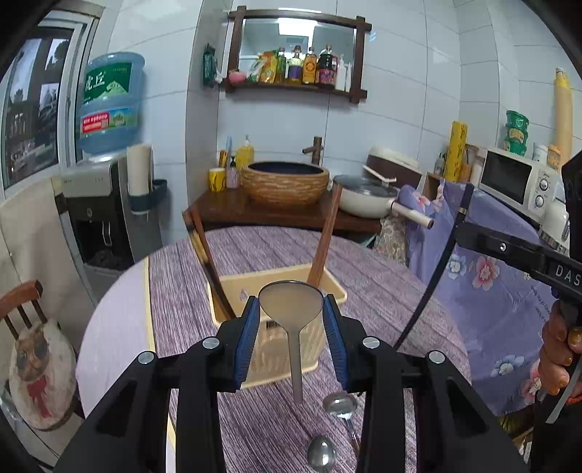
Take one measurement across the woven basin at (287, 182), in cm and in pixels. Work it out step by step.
Real size ≈ 35.9 cm
Edge pixels: (240, 181), (327, 185)
Size in the image = sqrt((327 - 240)^2 + (185 - 181)^2) = 87 px
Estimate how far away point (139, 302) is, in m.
0.366
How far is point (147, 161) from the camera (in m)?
0.576
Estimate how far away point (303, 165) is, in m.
1.070
